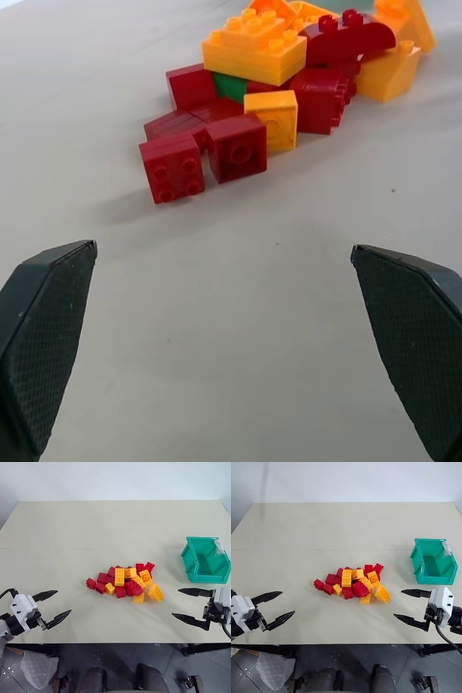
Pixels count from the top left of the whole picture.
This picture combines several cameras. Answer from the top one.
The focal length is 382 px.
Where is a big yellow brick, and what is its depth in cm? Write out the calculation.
Pixel: (255, 53)
Endpoints: (203, 58), (304, 57)
Span in the image = √((304 − 203)² + (58 − 57)²) = 101 px
Actual span ≈ 6.3 cm
Depth = focal length × actual span / span in the image = 382 × 6.3 / 101 = 23.8 cm
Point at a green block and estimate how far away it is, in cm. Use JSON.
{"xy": [229, 87], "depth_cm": 24.6}
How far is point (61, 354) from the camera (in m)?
0.078
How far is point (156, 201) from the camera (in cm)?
20.3
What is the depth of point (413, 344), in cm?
7.5
